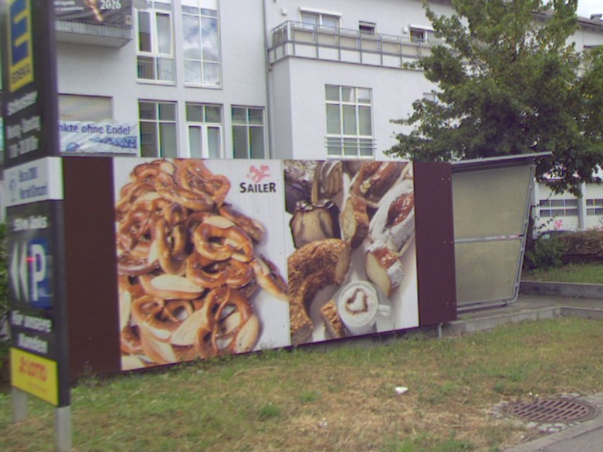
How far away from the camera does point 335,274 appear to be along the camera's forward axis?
871 centimetres

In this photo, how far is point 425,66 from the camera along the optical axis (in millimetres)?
14702

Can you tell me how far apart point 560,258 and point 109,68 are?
63.5 feet

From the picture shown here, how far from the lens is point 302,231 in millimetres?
8535

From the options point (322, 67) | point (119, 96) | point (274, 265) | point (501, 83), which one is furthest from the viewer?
point (322, 67)

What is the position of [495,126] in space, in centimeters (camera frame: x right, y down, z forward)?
(372, -185, 1356)

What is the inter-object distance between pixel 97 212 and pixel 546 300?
6987 millimetres

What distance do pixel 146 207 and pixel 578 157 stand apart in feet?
27.9

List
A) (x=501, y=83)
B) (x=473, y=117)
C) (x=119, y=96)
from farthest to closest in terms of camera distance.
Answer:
(x=119, y=96) > (x=473, y=117) > (x=501, y=83)

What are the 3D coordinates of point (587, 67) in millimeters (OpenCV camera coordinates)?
(5308, -2853, 12870)

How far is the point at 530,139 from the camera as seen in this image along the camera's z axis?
43.0ft

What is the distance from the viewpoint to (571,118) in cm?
1254

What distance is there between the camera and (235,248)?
8149 millimetres

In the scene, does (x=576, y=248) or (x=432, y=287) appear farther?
(x=576, y=248)

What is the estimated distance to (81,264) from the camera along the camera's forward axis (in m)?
7.46

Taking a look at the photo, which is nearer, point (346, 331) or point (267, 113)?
point (346, 331)

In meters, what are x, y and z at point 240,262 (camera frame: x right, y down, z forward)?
(-0.64, 0.38, 8.18)

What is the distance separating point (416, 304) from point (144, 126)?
25577mm

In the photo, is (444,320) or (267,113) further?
(267,113)

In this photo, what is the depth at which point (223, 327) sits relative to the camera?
8073 millimetres

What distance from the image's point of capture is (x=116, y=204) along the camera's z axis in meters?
7.62

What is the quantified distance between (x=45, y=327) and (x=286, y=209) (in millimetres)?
2709

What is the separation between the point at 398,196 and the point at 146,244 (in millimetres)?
3161
